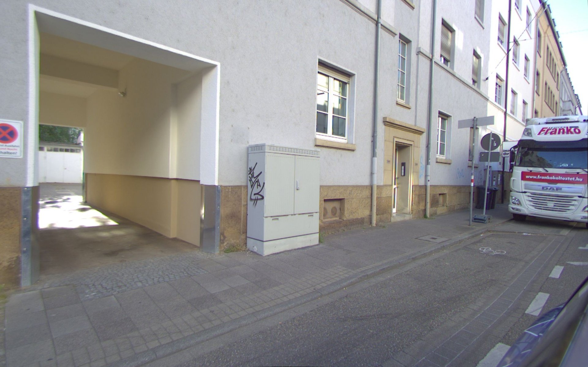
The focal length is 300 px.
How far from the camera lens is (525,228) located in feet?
30.0

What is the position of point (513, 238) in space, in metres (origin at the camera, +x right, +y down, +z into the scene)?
(5.61, 1.42, 7.65)

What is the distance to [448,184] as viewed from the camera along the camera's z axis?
12158 mm

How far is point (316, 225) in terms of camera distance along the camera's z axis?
683cm

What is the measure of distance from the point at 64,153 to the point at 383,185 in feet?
84.9

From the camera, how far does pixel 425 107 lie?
10.5 meters

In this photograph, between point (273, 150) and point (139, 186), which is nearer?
point (273, 150)

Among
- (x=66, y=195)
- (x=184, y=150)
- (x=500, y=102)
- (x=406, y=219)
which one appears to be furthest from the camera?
(x=500, y=102)

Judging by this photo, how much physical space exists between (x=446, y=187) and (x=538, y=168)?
2.88 metres

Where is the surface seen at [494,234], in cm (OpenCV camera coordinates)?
(547, 140, 815)

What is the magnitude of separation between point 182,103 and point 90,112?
8.16 metres

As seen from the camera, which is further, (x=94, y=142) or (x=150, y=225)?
(x=94, y=142)

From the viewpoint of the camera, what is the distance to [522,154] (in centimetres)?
1182

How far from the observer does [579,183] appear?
378 inches

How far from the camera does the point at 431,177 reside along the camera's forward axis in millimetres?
10734

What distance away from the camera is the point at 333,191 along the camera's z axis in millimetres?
7158

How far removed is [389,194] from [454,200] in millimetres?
5296

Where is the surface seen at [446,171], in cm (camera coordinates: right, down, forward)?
(621, -31, 1205)

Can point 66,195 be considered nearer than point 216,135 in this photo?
No

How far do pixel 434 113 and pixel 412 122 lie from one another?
5.18 feet

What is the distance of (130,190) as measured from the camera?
8.38 meters

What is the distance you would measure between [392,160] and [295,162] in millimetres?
4608

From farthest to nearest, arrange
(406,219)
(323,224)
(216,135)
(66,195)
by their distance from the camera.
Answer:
(66,195) > (406,219) > (323,224) > (216,135)
